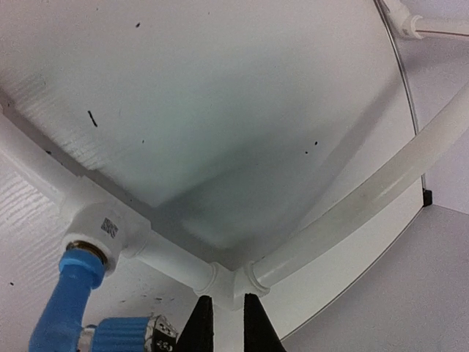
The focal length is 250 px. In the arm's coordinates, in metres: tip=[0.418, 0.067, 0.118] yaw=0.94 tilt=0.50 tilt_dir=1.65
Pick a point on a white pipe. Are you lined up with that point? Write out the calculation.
White pipe: pixel (414, 159)
Spot straight below the gripper: (176, 219)
Offset right in the image ≈ 0.141 m
Offset up in the image ≈ 0.055 m
Image right, in the arm's axes = (cos(yaw), sin(yaw)) = (cos(0.94), sin(0.94)) = (0.590, 0.808)
Image up, in the arm's axes = (-sin(yaw), cos(yaw)) = (-0.808, 0.590)
Move = offset right * image right + offset up * image up = 0.141 * (0.590, 0.808) + 0.055 * (-0.808, 0.590) = (0.039, 0.146) m
Goal = tip + move = (0.418, 0.067) + (0.039, 0.146) = (0.457, 0.213) m
Length of the move = sqrt(0.039^2 + 0.146^2) = 0.151 m
Lined up (within 0.02 m)? 0.151 >= 0.02, so no
